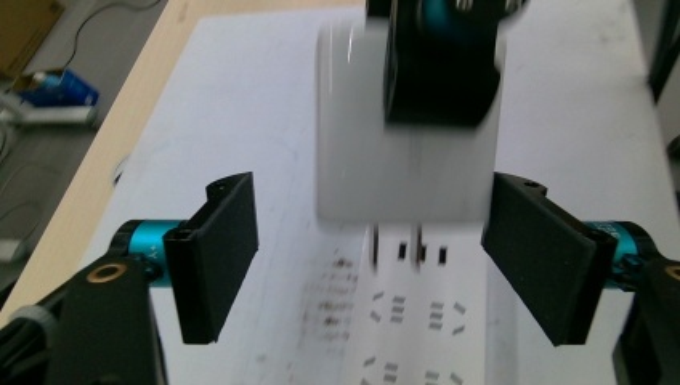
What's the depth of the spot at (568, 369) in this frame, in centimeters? 22.6
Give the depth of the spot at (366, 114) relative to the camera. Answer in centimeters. 12.6
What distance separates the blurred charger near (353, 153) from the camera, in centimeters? 12.9
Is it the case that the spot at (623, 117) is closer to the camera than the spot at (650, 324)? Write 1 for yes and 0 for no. 0
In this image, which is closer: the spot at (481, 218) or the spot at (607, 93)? spot at (481, 218)
